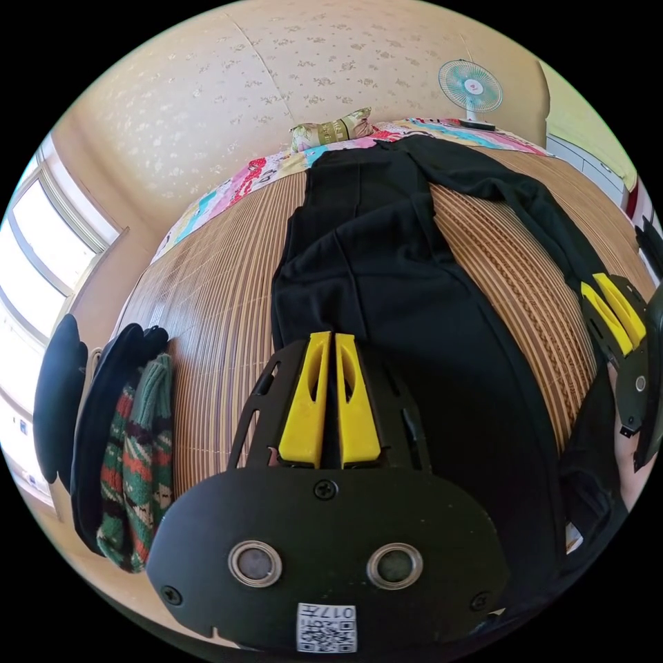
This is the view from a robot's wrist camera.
### For the spot at pixel (230, 195) and the spot at pixel (418, 271), whose distance to the camera is larger?
spot at pixel (230, 195)

### From where the camera sits, does the spot at pixel (372, 253) lie nearer than the spot at pixel (380, 320)?
no

### What's the as-the-crow-flies distance from the spot at pixel (380, 320) to the spot at pixel (418, 271)? In cm, please. Roughly is fine. Just the number.
9

